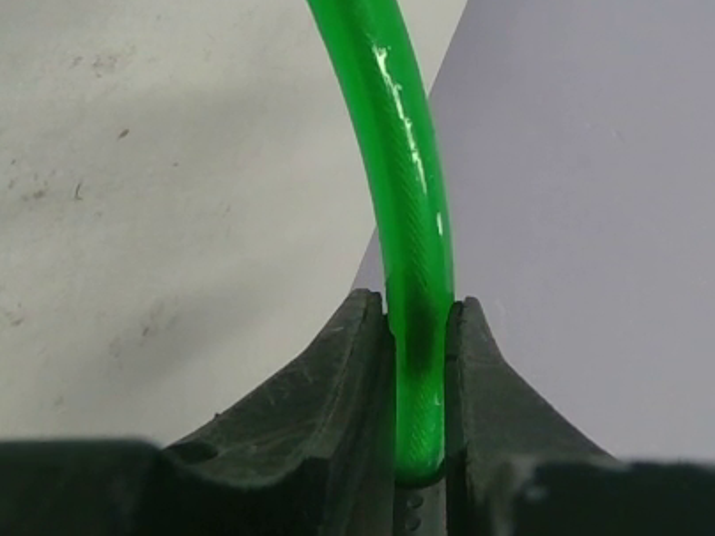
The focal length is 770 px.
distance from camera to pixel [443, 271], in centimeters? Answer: 13.1
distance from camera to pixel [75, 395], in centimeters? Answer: 39.0
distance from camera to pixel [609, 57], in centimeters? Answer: 56.7
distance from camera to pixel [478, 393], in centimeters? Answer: 9.3
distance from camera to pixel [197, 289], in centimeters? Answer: 43.5
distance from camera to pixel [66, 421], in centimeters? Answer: 39.8
